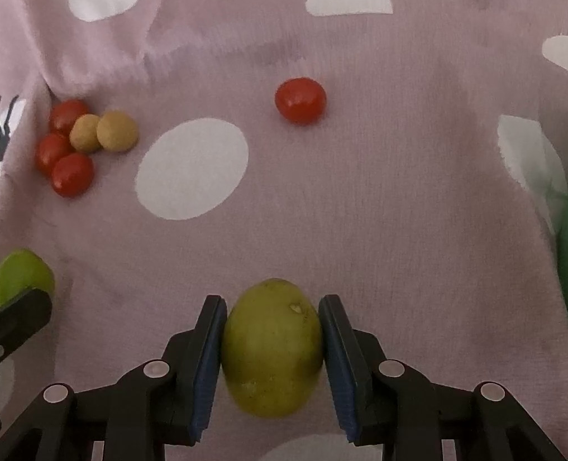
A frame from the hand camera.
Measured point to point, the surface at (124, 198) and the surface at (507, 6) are 32.7 centimetres apart.
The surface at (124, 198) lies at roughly 18.6 centimetres from the camera.
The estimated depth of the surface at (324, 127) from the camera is 18.5 centimetres.
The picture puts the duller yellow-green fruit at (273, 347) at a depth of 9.5 centimetres.
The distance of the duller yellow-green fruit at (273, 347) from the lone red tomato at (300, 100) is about 13.1 centimetres.
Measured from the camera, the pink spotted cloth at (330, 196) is 16.6 centimetres away.
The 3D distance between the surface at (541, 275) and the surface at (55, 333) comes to 22.7 centimetres.
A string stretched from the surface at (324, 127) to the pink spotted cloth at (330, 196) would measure 4.4 centimetres.
